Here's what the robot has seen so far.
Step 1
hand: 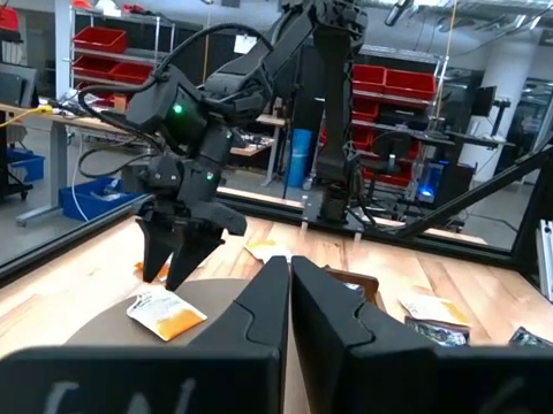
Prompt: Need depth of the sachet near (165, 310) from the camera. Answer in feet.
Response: 1.3

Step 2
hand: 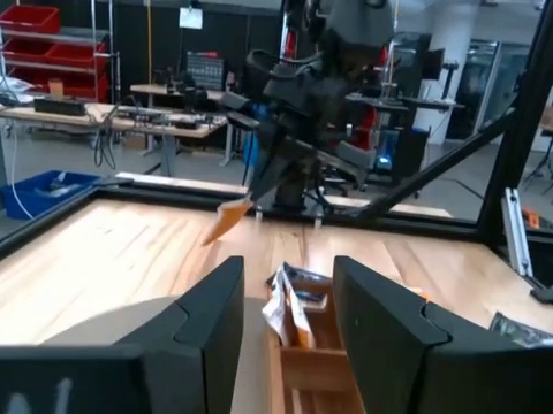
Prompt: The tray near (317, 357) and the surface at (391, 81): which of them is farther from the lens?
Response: surface at (391, 81)

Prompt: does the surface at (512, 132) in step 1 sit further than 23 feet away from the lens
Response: no

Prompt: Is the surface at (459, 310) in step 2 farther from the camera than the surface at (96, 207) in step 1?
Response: no

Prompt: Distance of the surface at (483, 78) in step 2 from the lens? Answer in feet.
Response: 14.1

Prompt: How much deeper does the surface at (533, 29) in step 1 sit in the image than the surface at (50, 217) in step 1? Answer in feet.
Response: 5.5

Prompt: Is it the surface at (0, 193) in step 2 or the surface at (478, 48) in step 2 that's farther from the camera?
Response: surface at (478, 48) in step 2

